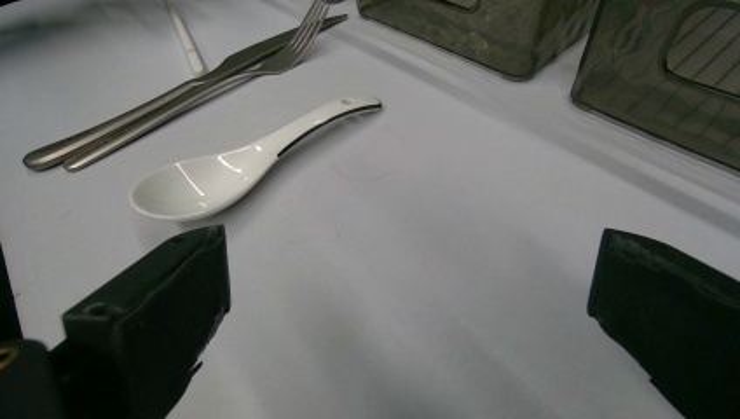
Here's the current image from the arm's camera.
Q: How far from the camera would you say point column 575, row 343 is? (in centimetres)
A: 12.7 cm
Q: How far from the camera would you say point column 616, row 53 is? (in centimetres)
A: 16.9 cm
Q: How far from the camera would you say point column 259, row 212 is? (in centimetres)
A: 18.3 cm
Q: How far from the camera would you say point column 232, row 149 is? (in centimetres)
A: 21.6 cm
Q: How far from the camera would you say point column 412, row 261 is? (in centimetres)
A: 15.6 cm
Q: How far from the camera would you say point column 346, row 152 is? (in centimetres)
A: 20.0 cm
